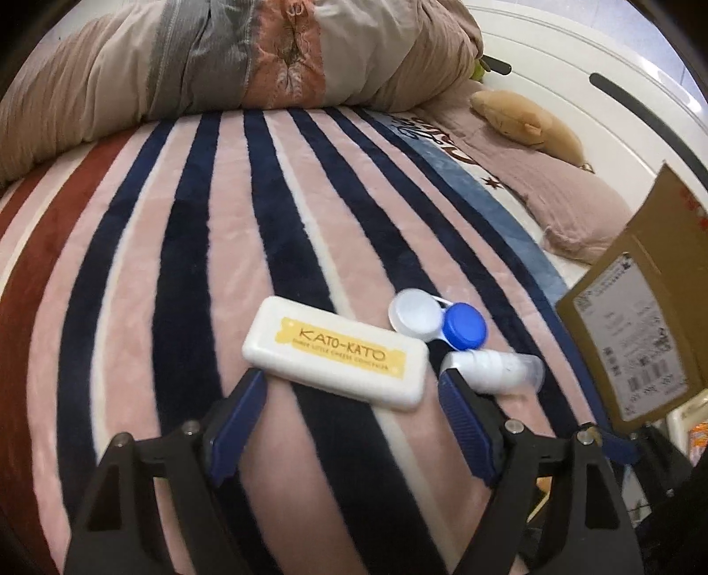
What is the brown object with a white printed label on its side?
A cardboard box

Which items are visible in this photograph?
The photograph shows a white case, a contact lens case, a small bottle, a cardboard box, pillows and a rolled quilt on a striped bed, with gripper fingers in the foreground.

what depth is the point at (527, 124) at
295 millimeters.

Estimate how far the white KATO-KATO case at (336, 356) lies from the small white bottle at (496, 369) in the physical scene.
82 millimeters.

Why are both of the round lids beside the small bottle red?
Neither lid is red; one is white and the other is blue.

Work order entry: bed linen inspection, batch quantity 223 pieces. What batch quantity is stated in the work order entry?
223 pieces

